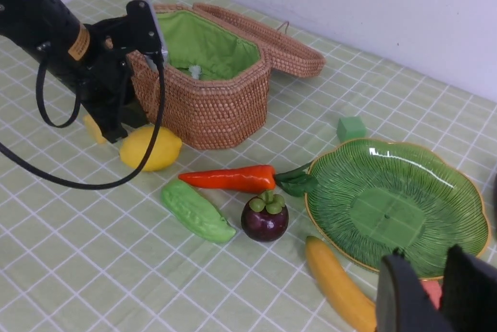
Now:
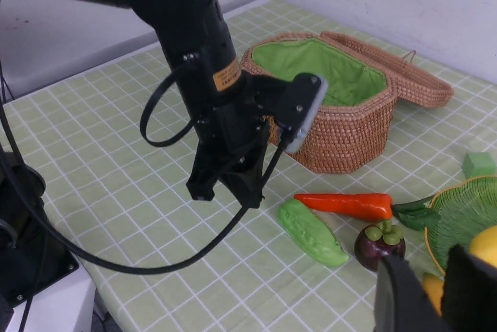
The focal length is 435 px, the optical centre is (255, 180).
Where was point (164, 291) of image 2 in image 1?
[40, 295]
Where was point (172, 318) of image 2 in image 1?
[52, 322]
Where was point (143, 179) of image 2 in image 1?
[6, 174]
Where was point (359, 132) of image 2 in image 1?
[237, 105]
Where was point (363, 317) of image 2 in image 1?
[254, 288]
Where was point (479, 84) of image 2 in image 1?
[349, 52]
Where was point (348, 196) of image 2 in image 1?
[232, 171]
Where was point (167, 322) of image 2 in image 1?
[46, 326]
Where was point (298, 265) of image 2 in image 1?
[186, 246]
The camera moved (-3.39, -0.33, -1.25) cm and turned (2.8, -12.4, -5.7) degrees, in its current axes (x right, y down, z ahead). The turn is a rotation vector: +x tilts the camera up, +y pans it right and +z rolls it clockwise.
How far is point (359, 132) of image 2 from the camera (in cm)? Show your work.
Match in image 1: (237, 105)
Lens distortion: small
With the camera's turn undone = (237, 105) rotated by (-2.8, 12.4, 5.7) degrees = (338, 129)
Disparity in x = 338 - 359 = -21 px
Pixels from centre = 338 - 255 = 83 px
Depth = (focal length × move right - pixels from centre × move ahead) / disparity = (435 × (-3.39) - 83 × (-1.25)) / (-21) = (-1474.65 - (-103.75)) / (-21) = -1370.9 / (-21) = 65.3 cm
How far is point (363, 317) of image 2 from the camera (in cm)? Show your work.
Match in image 1: (254, 288)
Lens distortion: small
With the camera's turn undone = (254, 288) rotated by (-2.8, 12.4, 5.7) degrees = (338, 318)
Disparity in x = 338 - 363 = -25 px
Pixels from centre = 338 - 255 = 83 px
Depth = (focal length × move right - pixels from centre × move ahead) / disparity = (435 × (-3.39) - 83 × (-1.25)) / (-25) = (-1474.65 - (-103.75)) / (-25) = -1370.9 / (-25) = 54.8 cm
